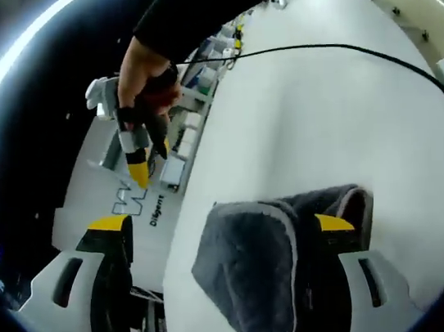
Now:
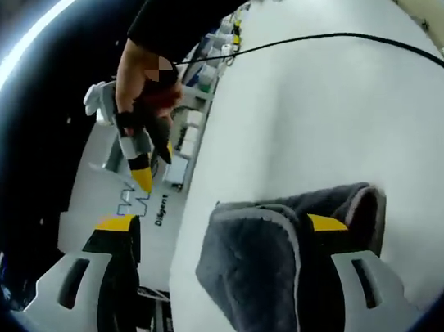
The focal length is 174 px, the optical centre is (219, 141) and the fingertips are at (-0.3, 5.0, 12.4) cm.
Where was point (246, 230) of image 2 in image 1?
[247, 225]
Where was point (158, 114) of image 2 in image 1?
[158, 112]
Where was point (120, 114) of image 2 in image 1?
[121, 108]
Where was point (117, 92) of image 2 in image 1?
[120, 88]
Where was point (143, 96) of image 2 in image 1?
[144, 94]
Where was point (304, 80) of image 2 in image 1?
[302, 87]
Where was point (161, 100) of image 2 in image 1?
[161, 99]
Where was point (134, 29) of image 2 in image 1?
[140, 28]
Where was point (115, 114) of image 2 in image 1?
[116, 109]
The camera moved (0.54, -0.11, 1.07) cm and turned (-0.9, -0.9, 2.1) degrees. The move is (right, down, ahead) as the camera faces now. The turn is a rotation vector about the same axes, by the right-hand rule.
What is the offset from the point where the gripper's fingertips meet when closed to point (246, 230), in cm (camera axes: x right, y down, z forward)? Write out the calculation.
Match in image 1: (247, 225)
Lens distortion: too large to triangulate
Depth ≈ 12.1 cm
Right of the camera ≈ 2.1 cm
Down from the camera ≈ 6.9 cm
Offset = (right, down, depth) - fingertips = (2.1, 6.9, 12.1) - (-0.3, 5.0, 12.4) = (2.4, 1.9, -0.3) cm
Between the fingers? no
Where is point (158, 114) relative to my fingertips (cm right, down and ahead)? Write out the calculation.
Match in image 1: (158, 112)
Lens distortion: small
Without the rotation = (158, 112) rotated by (0.9, 0.9, -2.1) degrees = (160, 112)
Parallax in x = 160 - 158 = 2 px, too small to triangulate
Depth ≈ 26.8 cm
Right of the camera ≈ -9.8 cm
Down from the camera ≈ -4.5 cm
Offset = (right, down, depth) - fingertips = (-9.8, -4.5, 26.8) - (-0.3, 5.0, 12.4) = (-9.5, -9.5, 14.4) cm
Between the fingers? no
